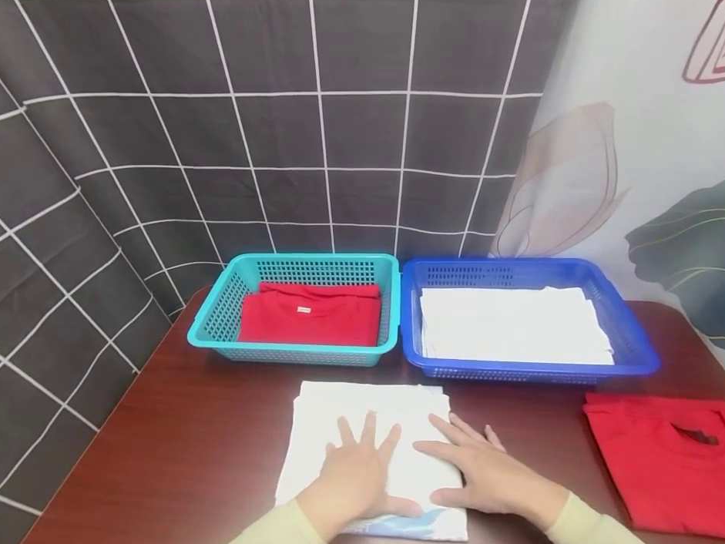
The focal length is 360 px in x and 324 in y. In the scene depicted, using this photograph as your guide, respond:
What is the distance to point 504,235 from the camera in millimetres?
679

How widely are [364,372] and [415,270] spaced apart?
236mm

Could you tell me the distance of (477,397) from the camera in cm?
58.9

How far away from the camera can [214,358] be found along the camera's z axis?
2.132ft

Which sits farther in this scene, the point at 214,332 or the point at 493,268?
the point at 493,268

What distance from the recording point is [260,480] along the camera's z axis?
1.601ft

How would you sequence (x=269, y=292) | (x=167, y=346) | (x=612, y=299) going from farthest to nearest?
1. (x=269, y=292)
2. (x=167, y=346)
3. (x=612, y=299)

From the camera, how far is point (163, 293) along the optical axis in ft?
2.55

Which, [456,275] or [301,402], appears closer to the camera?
[301,402]

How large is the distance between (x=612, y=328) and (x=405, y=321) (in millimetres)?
323

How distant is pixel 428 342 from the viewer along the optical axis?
63.5 cm

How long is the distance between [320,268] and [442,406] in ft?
1.23

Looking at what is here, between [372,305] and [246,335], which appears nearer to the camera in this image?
[246,335]

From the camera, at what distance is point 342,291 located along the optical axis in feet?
2.51

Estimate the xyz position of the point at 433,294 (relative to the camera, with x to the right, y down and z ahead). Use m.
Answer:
(0.139, 0.049, 0.709)

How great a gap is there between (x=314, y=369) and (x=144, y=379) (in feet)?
0.99

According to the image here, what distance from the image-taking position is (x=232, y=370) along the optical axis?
62.7cm

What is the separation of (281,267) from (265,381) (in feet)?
0.87

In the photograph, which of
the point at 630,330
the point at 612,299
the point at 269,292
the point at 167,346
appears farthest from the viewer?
the point at 269,292

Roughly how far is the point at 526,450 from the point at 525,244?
1.233 feet

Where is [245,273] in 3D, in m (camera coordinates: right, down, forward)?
(-0.243, 0.003, 0.743)

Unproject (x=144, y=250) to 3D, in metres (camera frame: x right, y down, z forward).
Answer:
(-0.433, -0.048, 0.702)

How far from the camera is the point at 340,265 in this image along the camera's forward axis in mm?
746
